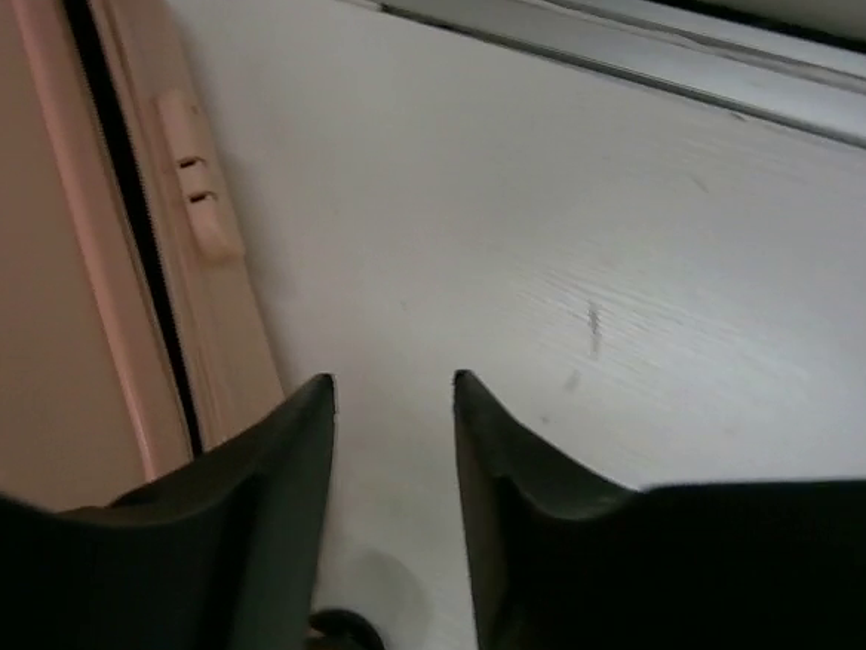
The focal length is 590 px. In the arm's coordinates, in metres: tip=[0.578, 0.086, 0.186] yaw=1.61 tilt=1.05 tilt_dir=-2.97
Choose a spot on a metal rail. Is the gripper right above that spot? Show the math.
Metal rail: pixel (605, 52)
Where the gripper would land: (474, 393)
Error right in the picture: about 0.074 m
Error up in the picture: about 0.172 m
Picture right, in the arm's axes = (cos(yaw), sin(yaw)) = (cos(1.61), sin(1.61)) = (-0.039, 0.999)
Picture up, in the arm's axes = (-sin(yaw), cos(yaw)) = (-0.999, -0.039)
Move = error right * picture right + error up * picture up = 0.074 * (-0.039, 0.999) + 0.172 * (-0.999, -0.039) = (-0.175, 0.067) m
New position = tip + move = (0.578, 0.086) + (-0.175, 0.067) = (0.403, 0.153) m
Length of the move = sqrt((-0.175)^2 + 0.067^2) = 0.187 m
Lined up (within 0.02 m)? 0.187 >= 0.02, so no
